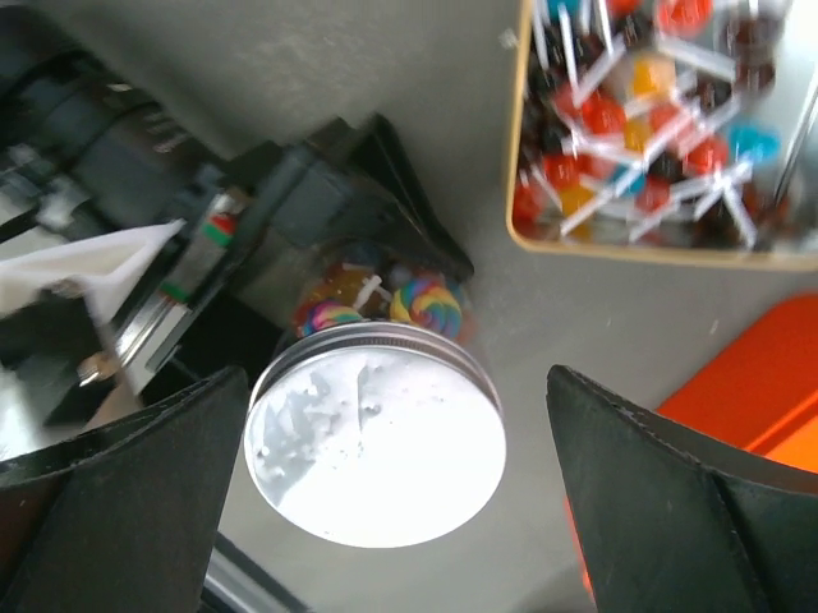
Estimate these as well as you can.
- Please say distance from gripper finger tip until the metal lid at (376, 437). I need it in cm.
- 2 cm
